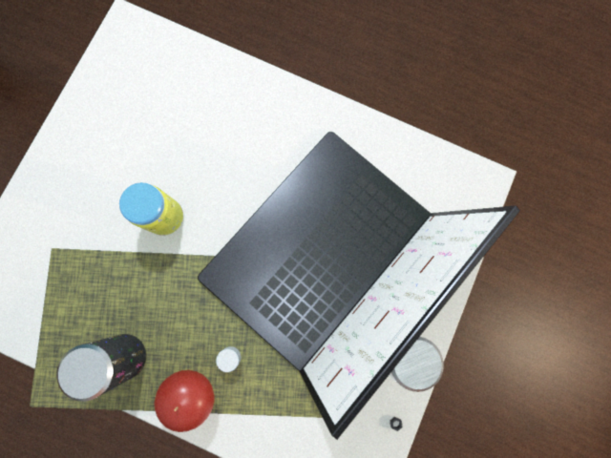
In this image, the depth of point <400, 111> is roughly 1453mm.
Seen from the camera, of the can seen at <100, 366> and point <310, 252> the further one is point <310, 252>.
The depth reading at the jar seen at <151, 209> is 536mm.
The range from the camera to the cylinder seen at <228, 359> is 584mm.
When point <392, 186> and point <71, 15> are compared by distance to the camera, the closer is point <392, 186>.
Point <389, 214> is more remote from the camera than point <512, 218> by 186mm.
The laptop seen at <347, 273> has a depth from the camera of 622mm.
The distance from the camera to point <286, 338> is 607mm.
